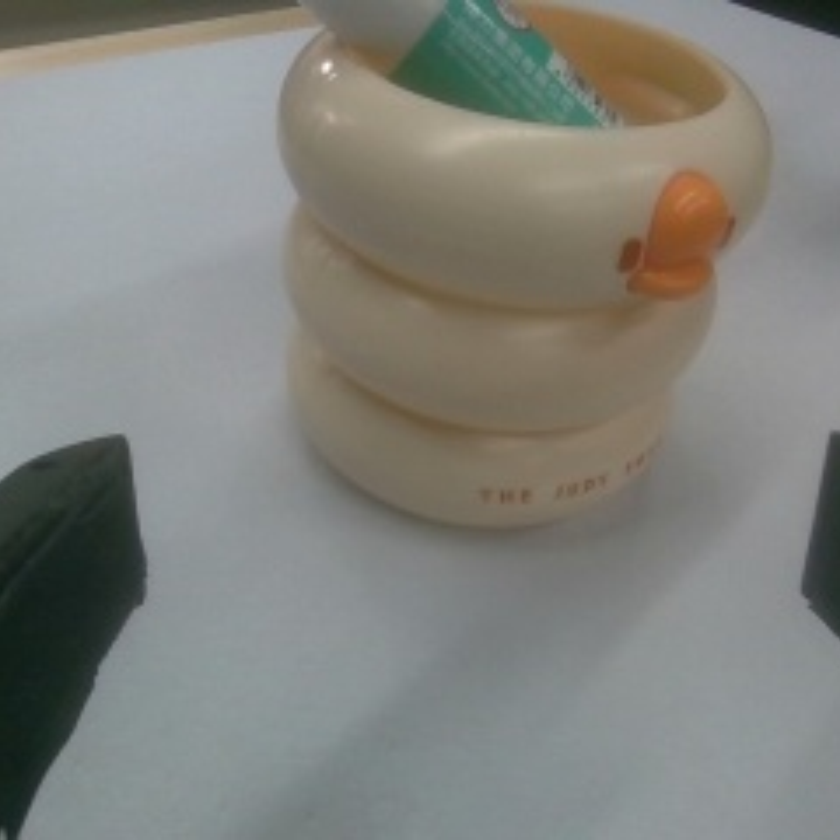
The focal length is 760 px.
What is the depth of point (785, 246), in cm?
30.5
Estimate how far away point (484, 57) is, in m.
0.138
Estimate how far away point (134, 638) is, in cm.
16.2
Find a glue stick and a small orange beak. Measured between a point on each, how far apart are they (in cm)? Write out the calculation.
Glue stick: at (456, 50), depth: about 13.8 cm
Small orange beak: at (691, 232), depth: about 12.6 cm
Offset across the image: about 5.3 cm
Depth offset = 13.8 - 12.6 = 1.2 cm
Distance = sqrt(offset across the image^2 + depth offset^2) = sqrt(5.3^2 + 1.2^2) = 5.4 cm
